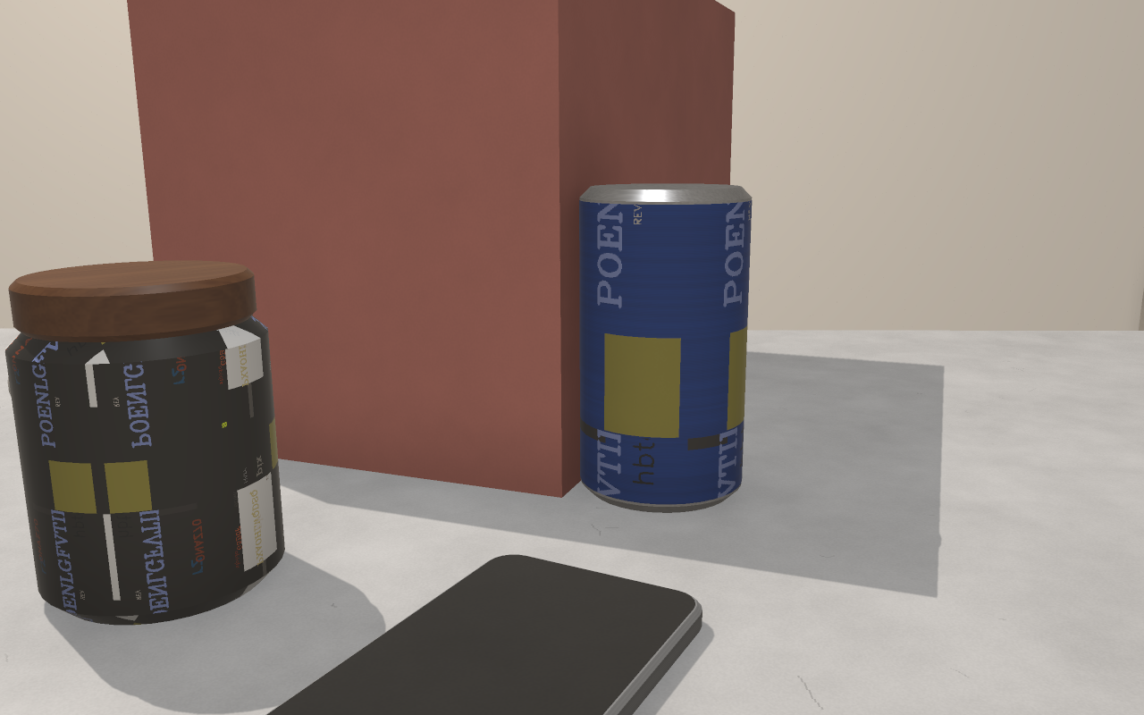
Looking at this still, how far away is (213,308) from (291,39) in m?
0.16

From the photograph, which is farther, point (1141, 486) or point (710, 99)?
point (710, 99)

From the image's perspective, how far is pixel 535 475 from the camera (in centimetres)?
38.0

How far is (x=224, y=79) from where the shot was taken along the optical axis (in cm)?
39.6

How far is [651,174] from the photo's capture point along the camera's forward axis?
0.46 meters

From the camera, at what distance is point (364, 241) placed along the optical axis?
38.7cm

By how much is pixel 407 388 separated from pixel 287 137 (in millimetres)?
115

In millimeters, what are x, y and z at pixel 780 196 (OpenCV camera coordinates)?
(832, -643, 3768)

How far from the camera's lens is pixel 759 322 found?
3.88 m

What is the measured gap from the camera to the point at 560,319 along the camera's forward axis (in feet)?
1.19

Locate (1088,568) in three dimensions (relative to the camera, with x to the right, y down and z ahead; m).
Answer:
(0.171, 0.070, 0.312)

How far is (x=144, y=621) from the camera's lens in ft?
0.91

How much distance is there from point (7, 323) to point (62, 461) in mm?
4005

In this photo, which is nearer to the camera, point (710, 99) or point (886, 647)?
point (886, 647)

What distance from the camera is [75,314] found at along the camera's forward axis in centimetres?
25.5

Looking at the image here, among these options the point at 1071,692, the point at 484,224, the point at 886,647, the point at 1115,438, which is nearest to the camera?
the point at 1071,692

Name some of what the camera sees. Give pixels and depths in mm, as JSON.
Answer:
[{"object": "can", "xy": [663, 343], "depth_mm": 343}]

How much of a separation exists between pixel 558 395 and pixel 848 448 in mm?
153
